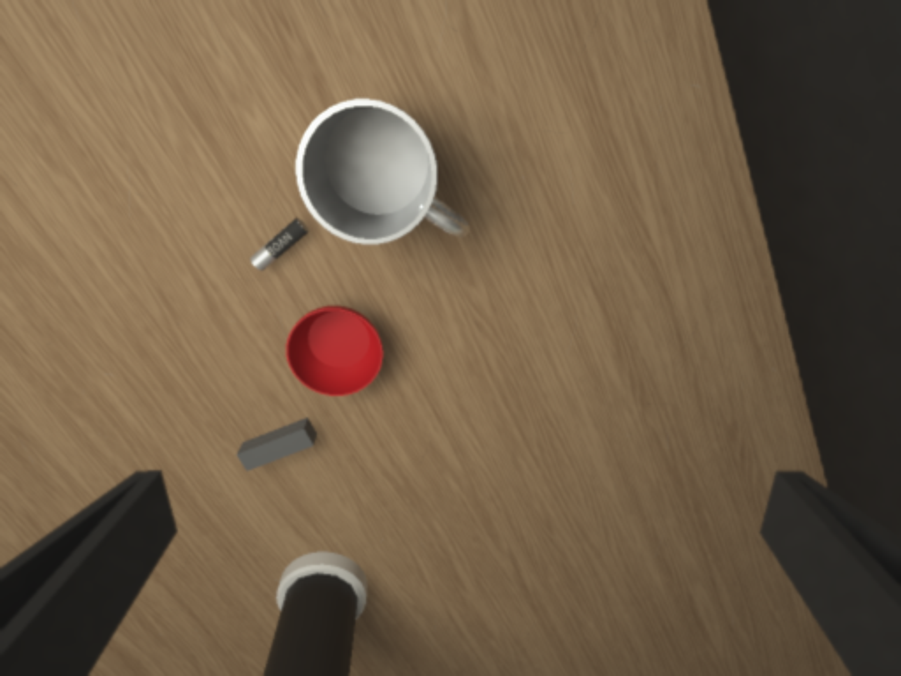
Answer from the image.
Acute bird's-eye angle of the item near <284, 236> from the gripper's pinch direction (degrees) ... 37 deg
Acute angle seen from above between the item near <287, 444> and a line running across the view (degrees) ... 22 deg
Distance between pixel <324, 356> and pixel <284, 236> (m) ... 0.109 metres
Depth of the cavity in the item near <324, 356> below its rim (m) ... 0.029 metres
